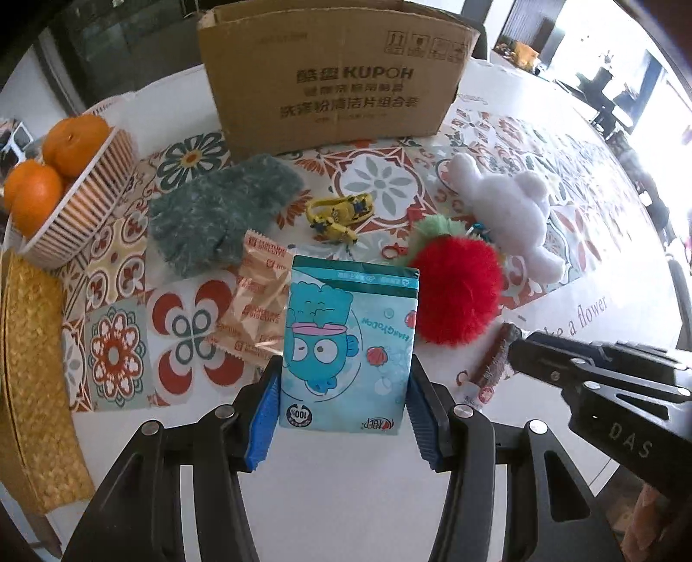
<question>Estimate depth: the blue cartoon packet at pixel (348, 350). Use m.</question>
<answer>0.100m</answer>
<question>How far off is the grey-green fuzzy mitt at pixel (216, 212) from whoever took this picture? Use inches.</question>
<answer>7.1in</answer>
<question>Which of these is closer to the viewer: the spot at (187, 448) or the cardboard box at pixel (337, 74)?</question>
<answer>the spot at (187, 448)</answer>
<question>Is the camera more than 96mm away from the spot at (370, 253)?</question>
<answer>yes</answer>
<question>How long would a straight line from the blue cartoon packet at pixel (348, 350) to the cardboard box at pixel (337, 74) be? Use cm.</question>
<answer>20.7cm</answer>
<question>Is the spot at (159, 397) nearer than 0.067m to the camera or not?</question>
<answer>no</answer>
